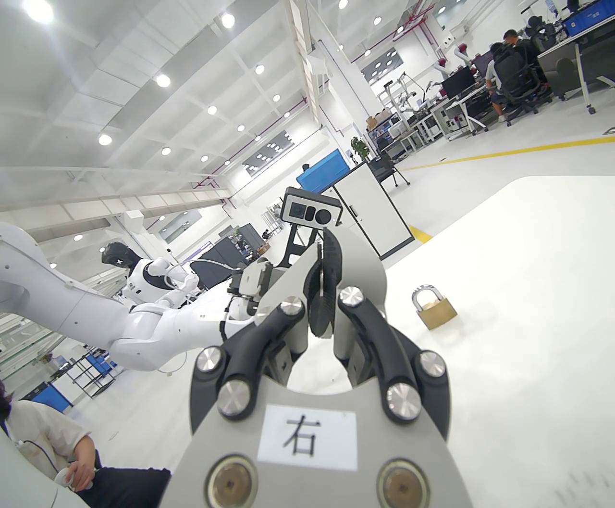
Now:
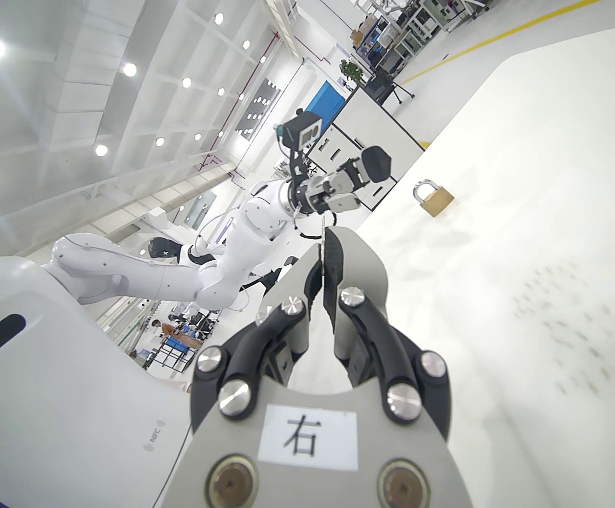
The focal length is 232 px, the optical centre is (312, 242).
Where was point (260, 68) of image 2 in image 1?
[282, 121]
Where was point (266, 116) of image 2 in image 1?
[274, 161]
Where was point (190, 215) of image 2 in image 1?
[168, 227]
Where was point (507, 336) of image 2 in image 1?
out of view
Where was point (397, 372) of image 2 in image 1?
on the gripper
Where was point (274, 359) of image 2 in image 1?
on the gripper
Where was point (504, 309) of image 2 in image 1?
out of view
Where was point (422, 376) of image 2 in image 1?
on the gripper
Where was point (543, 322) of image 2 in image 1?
out of view
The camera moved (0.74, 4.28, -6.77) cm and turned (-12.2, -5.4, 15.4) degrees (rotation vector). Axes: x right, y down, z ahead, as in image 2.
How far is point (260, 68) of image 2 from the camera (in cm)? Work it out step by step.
Same point in image 1: (282, 121)
Lens distortion: too large to triangulate
Estimated depth ≈ 519.7 cm
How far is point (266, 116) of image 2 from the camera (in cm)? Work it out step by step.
Same point in image 1: (274, 161)
Lens distortion: small
Corrected for the turn = (274, 161) rotated by (12.2, 5.4, -15.4) degrees = (265, 114)
Disparity in y = 114 - 116 = -2 px, too small to triangulate
Estimated depth ≈ 549.9 cm
